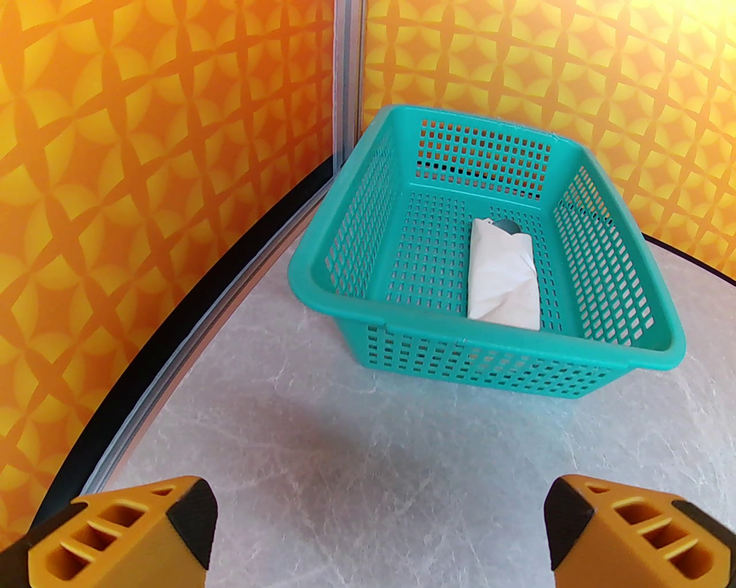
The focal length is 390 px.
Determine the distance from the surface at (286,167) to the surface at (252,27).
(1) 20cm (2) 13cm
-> 1
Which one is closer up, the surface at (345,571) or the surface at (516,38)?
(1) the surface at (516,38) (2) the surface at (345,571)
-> 2
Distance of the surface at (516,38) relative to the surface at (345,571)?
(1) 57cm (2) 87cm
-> 1
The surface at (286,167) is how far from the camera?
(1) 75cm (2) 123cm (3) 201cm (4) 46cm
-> 4
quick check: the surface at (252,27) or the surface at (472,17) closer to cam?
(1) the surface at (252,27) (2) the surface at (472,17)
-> 1
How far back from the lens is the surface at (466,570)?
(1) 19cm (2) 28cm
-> 1
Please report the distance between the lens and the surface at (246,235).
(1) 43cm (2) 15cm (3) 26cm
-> 1
